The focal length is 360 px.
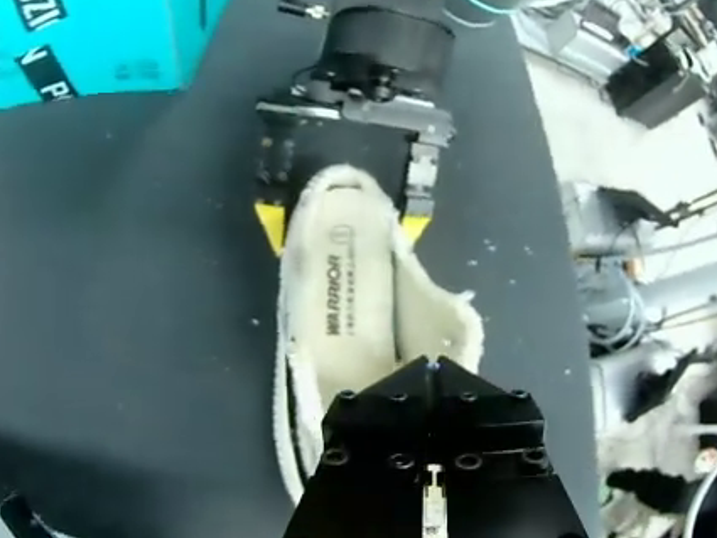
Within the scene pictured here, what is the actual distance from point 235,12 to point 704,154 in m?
3.688

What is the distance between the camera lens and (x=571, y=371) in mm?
279

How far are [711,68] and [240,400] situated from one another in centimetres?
519.6

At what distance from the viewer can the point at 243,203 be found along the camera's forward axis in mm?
256

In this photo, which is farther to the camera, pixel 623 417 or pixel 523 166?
pixel 623 417

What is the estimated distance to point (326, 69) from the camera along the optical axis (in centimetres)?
17.5

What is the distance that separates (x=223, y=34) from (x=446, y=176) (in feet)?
0.885

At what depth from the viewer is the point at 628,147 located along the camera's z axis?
1.544m

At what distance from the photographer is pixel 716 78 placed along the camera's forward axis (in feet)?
6.883

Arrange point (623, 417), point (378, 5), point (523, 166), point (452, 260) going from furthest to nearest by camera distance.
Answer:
point (623, 417), point (523, 166), point (452, 260), point (378, 5)

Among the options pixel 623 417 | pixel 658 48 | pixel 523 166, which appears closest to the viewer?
pixel 523 166

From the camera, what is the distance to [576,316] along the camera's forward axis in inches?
11.58

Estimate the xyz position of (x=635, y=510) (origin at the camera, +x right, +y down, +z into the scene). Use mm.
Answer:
(1184, 1215, 1006)

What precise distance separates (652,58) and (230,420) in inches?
93.11

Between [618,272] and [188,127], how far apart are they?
1048 millimetres

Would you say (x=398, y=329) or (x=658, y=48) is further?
(x=658, y=48)

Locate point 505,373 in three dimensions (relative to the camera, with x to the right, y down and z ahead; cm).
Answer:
(11.6, 8.8, 26.6)

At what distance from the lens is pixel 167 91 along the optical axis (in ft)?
0.855

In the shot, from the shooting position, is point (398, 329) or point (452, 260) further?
point (452, 260)

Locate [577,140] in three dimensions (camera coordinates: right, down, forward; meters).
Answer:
(1.050, -0.625, 1.415)

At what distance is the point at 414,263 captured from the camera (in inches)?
8.03

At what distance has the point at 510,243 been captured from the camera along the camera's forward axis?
0.296 m

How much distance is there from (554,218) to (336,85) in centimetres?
25.2
